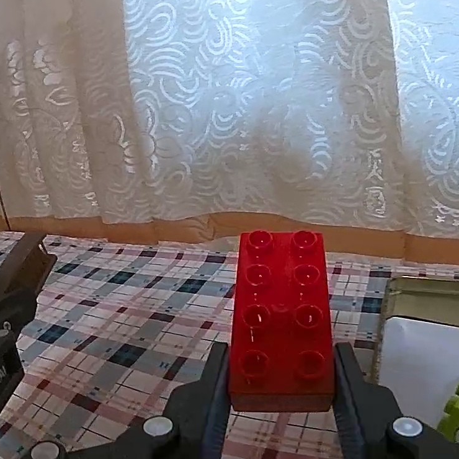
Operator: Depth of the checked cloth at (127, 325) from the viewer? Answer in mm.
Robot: Around 296mm.
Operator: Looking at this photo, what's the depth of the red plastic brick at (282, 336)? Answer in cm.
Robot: 11.1cm, roughly.
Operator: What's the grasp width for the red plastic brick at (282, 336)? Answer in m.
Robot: Something like 0.029m.
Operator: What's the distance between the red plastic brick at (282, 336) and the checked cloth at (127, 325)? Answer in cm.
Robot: I get 22.8cm.
